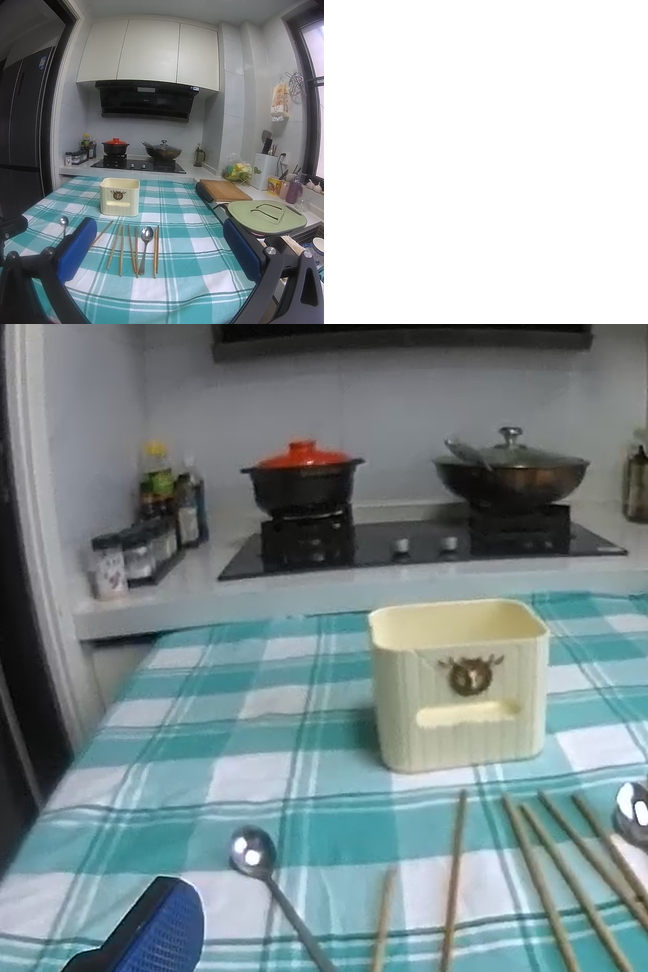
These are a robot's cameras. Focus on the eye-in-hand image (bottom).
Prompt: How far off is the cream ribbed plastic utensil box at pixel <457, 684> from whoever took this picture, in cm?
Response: Close to 53.5 centimetres.

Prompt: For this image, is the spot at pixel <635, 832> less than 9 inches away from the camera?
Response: No.

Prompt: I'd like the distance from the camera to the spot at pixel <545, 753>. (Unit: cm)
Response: Around 56.9 centimetres.

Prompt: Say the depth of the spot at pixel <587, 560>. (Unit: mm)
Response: I'd estimate 1021 millimetres.

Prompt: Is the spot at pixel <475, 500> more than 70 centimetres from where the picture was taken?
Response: Yes.

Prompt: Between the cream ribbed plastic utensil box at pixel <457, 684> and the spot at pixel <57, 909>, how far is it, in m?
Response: Approximately 0.383 metres.

